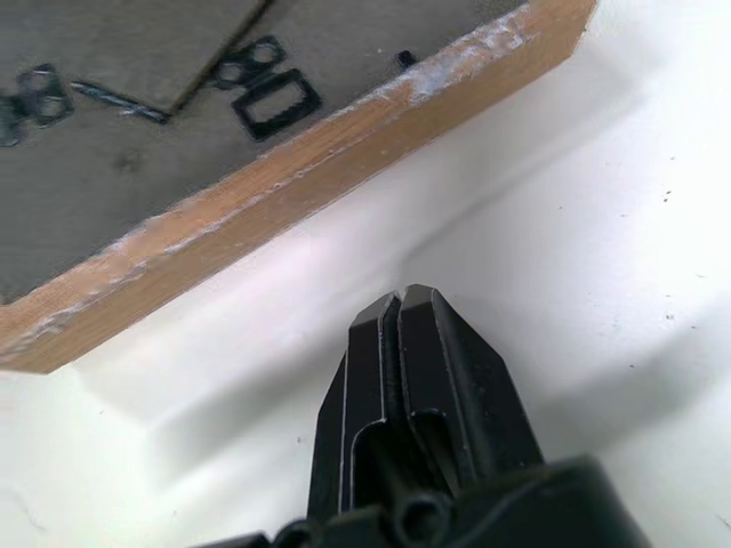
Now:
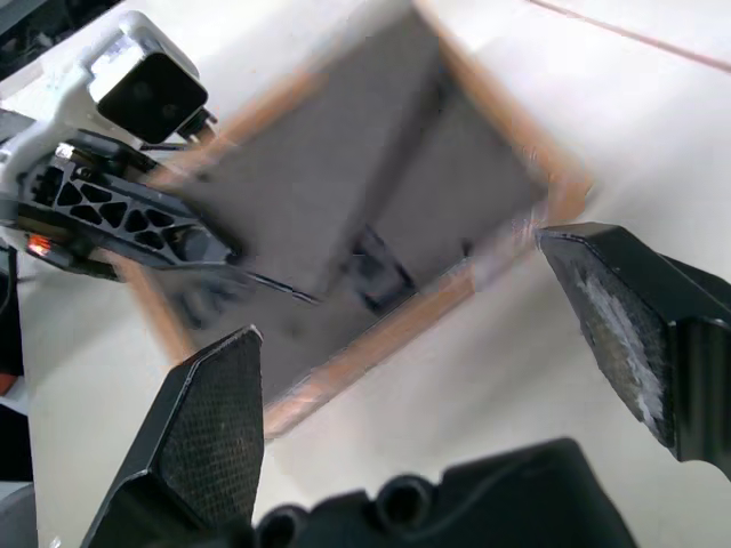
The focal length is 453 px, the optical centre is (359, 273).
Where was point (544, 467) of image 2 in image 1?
on the gripper
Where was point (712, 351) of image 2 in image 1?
on the gripper
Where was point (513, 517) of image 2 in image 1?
on the gripper
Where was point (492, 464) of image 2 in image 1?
on the gripper
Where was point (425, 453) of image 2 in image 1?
[497, 267]
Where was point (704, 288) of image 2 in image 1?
on the gripper
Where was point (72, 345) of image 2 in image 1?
out of view
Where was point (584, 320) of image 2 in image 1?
on the gripper
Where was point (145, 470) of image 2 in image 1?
on the gripper
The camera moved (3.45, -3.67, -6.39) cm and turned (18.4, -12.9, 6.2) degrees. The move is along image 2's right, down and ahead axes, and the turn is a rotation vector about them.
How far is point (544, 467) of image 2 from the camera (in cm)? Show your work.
Match in image 1: it moves with the camera, so can't triangulate
Estimated depth ≈ 4.6 cm
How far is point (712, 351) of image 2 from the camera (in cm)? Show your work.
Match in image 1: it moves with the camera, so can't triangulate
Estimated depth ≈ 5.8 cm
